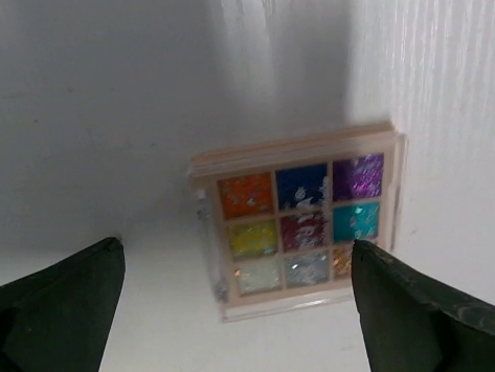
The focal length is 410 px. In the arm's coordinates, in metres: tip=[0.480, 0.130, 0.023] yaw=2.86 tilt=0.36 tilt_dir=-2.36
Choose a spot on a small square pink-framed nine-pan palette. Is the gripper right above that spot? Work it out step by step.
Small square pink-framed nine-pan palette: at (295, 222)
Spot straight below the gripper: (234, 244)
Offset right in the picture ≈ 0.022 m
Offset up in the picture ≈ 0.009 m
Picture right, in the arm's axes = (cos(yaw), sin(yaw)) = (cos(2.86), sin(2.86)) = (-0.961, 0.278)
Picture up, in the arm's axes = (-sin(yaw), cos(yaw)) = (-0.278, -0.961)
Move = offset right · picture right + offset up · picture up = 0.022 · (-0.961, 0.278) + 0.009 · (-0.278, -0.961) = (-0.024, -0.003) m
New position = tip + move = (0.480, 0.130) + (-0.024, -0.003) = (0.456, 0.127) m
Length of the move = √((-0.024)² + (-0.003)²) = 0.024 m
Lined up (within 0.02 m)? 0.024 ≥ 0.02, so no
